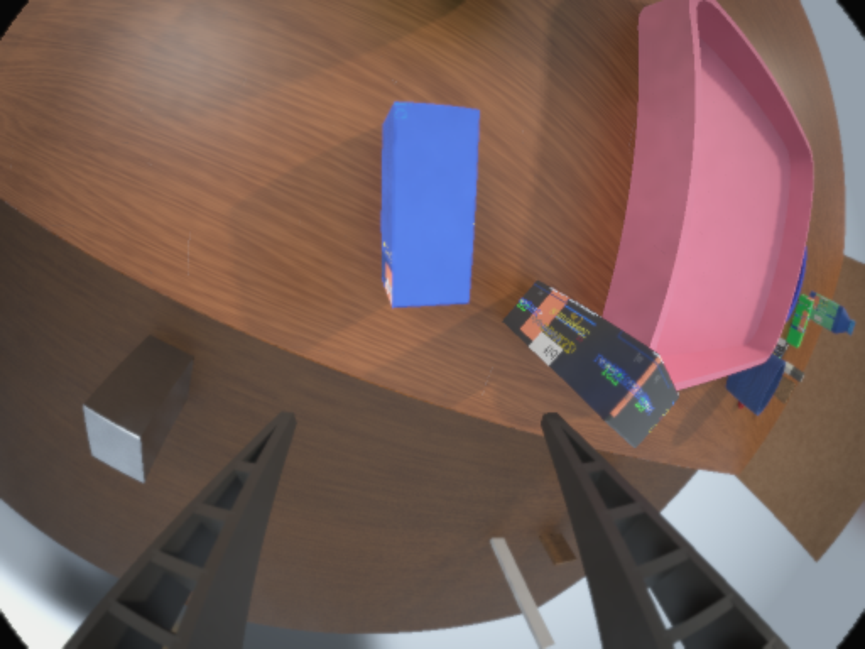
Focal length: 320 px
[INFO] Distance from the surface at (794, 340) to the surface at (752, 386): 0.314 meters
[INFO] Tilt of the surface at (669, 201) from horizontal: 90 deg
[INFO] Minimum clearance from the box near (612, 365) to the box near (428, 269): 0.038 meters
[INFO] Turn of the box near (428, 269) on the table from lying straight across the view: 88 deg
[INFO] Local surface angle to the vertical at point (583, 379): 0 deg
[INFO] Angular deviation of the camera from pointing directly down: 28 deg
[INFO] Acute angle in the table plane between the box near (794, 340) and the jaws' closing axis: 85 deg
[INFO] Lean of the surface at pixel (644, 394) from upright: 89 deg
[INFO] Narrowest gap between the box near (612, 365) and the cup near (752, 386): 0.300 meters
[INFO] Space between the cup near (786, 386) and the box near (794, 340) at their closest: 0.102 meters
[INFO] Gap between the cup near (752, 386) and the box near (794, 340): 0.240 meters
